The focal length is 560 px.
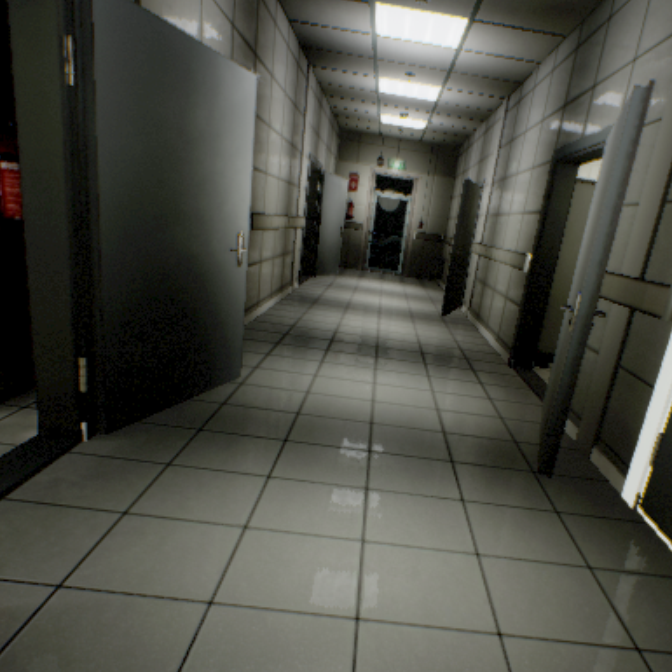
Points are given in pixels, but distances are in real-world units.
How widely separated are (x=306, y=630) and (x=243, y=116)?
3210mm

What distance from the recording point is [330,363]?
5.21m

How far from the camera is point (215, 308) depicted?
3888 millimetres

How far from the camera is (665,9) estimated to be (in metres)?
3.70

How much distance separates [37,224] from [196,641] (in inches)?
80.0

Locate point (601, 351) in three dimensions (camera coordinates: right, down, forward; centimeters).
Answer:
(179, 11, 362)

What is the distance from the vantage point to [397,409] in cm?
411

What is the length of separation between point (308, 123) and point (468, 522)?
8.03 meters

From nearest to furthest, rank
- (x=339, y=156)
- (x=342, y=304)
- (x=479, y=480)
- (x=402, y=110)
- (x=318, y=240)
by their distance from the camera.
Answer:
(x=479, y=480), (x=342, y=304), (x=402, y=110), (x=318, y=240), (x=339, y=156)

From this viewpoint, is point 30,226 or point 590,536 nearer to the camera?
point 590,536

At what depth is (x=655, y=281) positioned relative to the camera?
10.3ft

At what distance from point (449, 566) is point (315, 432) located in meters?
1.50

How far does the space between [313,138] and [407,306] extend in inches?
130

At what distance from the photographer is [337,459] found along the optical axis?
309 centimetres

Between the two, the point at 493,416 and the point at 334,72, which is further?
the point at 334,72

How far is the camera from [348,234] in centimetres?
1540

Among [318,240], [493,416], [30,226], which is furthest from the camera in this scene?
[318,240]

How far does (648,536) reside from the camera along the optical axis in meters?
2.53

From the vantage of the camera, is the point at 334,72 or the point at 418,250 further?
the point at 418,250

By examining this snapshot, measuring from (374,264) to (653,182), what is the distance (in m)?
12.4

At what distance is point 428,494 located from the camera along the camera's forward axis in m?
2.77

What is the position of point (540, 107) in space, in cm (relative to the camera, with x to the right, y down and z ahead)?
(238, -257, 668)

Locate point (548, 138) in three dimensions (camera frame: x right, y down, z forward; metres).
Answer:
(2.27, -2.03, 6.06)
